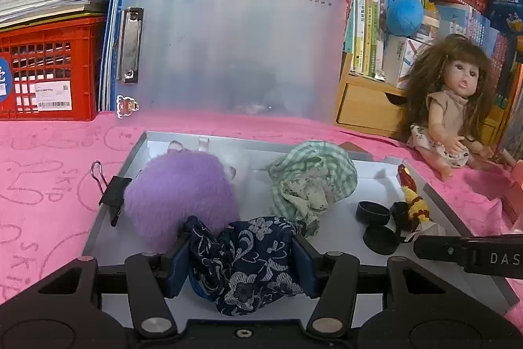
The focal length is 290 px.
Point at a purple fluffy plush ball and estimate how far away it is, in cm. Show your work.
Pixel: (182, 183)
Edges: (131, 220), (225, 177)
Size in the image = sqrt((225 - 131)^2 + (220 - 177)^2) = 103 px
Actual size: about 6.7 cm
Distance from the camera = focal length * actual size / size in the image = 290 * 6.7 / 103 = 18.9 cm
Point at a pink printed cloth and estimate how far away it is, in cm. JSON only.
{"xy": [15, 196], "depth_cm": 20.6}
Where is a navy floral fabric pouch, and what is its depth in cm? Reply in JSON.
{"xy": [241, 270], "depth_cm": 12.9}
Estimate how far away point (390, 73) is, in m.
0.477
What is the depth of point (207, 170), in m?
0.186
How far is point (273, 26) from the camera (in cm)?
37.9
